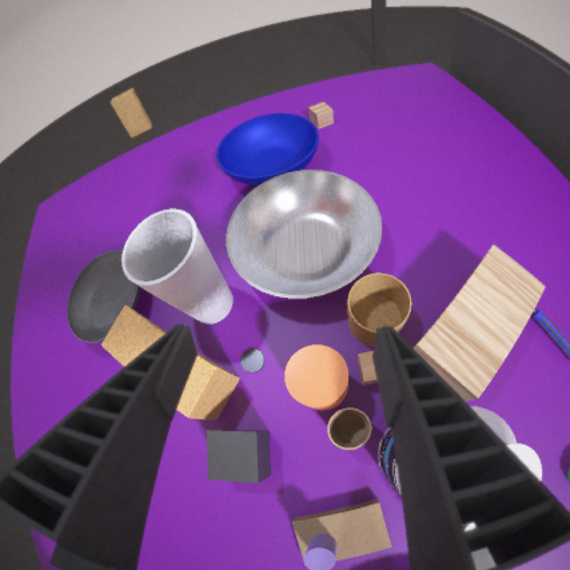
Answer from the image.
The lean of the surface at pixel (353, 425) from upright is 90 degrees.
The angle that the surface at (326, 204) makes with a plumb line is 48 degrees.
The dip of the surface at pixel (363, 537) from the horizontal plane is 0 degrees.
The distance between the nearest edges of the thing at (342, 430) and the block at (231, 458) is 5 centimeters.
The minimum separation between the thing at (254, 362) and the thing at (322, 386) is 4 centimeters.
